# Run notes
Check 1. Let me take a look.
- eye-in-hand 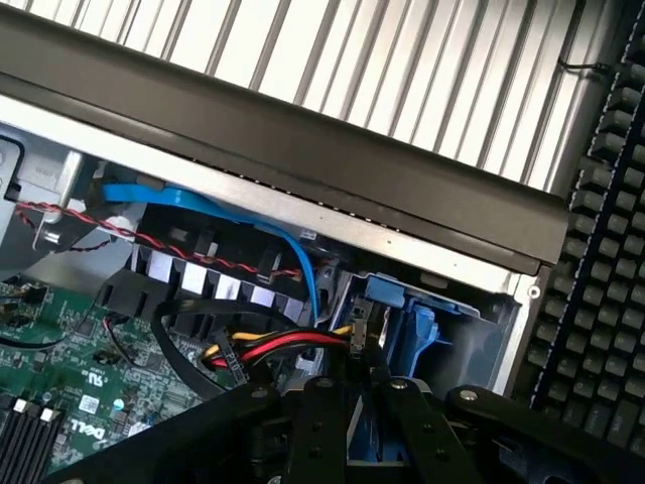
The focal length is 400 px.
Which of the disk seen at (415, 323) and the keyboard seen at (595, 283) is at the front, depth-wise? The disk
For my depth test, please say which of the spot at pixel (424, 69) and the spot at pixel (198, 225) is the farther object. The spot at pixel (424, 69)
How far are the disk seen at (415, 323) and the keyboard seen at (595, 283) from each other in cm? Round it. About 20cm
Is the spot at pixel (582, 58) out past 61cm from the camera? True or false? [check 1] False
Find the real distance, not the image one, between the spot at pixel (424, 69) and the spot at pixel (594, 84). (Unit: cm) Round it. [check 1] About 14cm
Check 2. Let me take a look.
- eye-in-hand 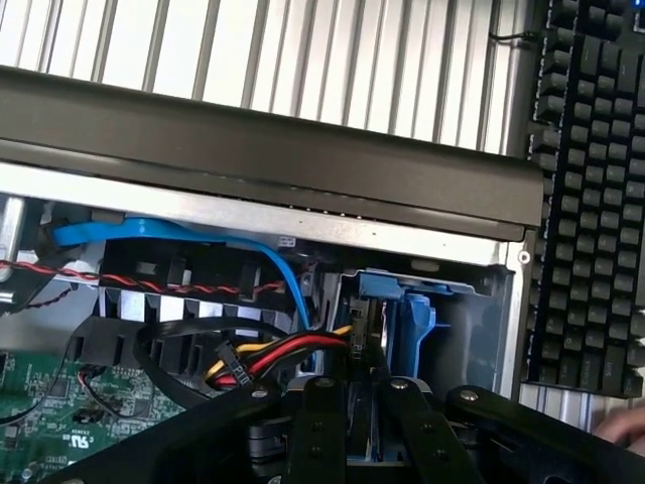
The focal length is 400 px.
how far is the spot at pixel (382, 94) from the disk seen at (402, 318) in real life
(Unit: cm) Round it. About 21cm
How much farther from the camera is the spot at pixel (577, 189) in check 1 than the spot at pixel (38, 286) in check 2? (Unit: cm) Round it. 14cm
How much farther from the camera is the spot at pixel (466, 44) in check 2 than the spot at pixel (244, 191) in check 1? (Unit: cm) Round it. 19cm
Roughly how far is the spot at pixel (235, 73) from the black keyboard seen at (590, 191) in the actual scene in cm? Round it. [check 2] About 30cm
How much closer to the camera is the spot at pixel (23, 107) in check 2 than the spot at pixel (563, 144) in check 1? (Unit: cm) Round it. 19cm
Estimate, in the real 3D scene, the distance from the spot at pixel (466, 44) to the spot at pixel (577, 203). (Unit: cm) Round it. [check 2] About 17cm
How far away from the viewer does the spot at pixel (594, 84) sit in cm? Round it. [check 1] About 33cm
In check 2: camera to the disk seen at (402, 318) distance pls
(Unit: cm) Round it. About 21cm
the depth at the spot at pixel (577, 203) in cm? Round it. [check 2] About 31cm
